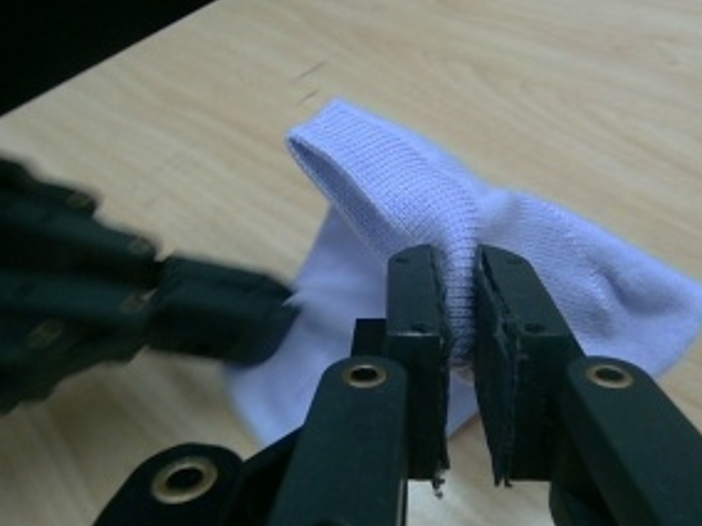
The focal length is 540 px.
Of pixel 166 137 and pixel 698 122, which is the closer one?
pixel 698 122

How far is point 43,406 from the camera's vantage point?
0.198 m

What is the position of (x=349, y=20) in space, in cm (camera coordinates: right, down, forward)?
(0.0, -15.3, 33.9)

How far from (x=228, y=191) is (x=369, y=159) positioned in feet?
0.463

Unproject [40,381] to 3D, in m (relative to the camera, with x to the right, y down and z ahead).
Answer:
(-0.076, 0.029, 0.141)

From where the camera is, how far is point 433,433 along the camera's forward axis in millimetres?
77

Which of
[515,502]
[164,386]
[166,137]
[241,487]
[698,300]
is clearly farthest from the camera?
[166,137]

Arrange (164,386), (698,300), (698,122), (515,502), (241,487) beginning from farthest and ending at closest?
(698,122)
(164,386)
(515,502)
(698,300)
(241,487)

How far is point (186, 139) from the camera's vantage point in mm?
291

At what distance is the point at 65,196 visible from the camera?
16.5 centimetres

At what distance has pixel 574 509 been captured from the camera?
6.4 cm

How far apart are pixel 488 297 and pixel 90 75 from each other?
0.368m

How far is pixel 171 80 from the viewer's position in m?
0.339

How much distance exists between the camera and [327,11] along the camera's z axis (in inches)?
13.95

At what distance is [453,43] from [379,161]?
203mm

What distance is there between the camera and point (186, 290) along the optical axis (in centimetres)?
15.3

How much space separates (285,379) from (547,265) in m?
0.090

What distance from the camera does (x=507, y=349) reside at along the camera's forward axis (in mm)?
75

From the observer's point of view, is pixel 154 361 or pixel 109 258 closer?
pixel 109 258

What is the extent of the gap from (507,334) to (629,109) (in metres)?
0.199

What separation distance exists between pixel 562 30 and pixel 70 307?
0.883 feet

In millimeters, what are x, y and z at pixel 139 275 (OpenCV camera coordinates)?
(-60, 3, 161)

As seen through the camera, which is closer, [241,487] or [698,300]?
[241,487]
